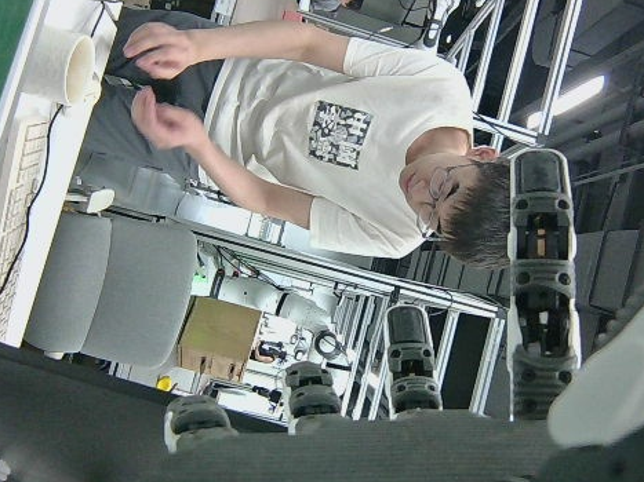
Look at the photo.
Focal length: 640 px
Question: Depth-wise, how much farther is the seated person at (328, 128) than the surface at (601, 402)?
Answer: by 1.37m

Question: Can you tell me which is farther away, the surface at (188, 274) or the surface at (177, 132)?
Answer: The surface at (188, 274) lies farther out.

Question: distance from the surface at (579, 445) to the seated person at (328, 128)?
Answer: About 1.39m, straight-line.

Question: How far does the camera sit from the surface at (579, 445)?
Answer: The depth is 0.09m.

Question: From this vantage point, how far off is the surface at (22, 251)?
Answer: Maybe 1.00m.

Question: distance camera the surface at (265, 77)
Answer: Close to 1.48m.

